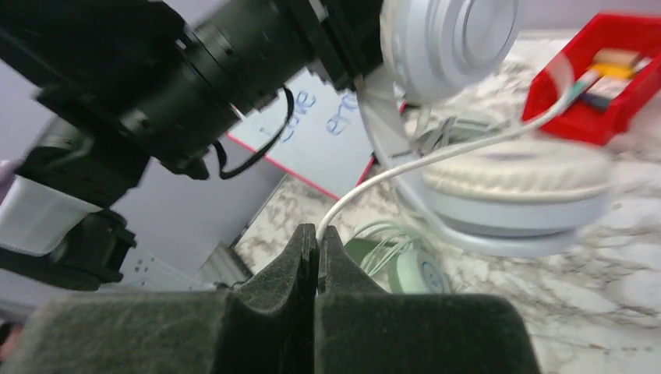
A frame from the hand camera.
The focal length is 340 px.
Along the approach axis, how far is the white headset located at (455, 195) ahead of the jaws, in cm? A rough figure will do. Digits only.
3
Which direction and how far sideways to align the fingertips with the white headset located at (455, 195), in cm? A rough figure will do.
right by 7
